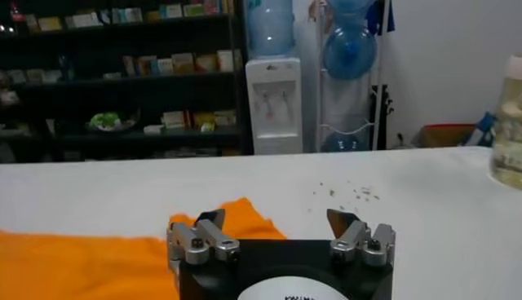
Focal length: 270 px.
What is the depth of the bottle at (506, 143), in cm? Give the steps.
Real size ≈ 16.6 cm
Edges: (506, 75), (506, 183)
Size in pixels = 183 − 75 = 108 px
Distance from the camera = focal length × real size ÷ size in pixels = 270 × 16.6 ÷ 108 = 41.5 cm
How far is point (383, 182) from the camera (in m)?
0.459
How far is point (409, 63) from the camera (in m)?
1.701
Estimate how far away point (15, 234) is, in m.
0.414
